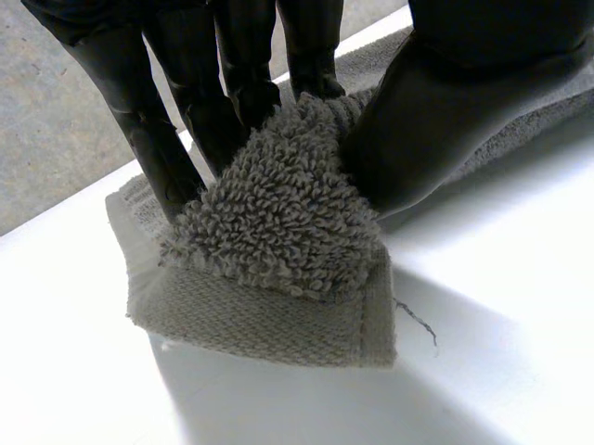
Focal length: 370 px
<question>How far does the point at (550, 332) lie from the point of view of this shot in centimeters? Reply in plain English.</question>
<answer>It's 20.6 cm away.</answer>
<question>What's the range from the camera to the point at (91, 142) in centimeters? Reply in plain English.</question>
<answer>Around 55.5 cm.</answer>
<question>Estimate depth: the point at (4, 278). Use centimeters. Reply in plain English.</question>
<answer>I'd estimate 39.3 cm.</answer>
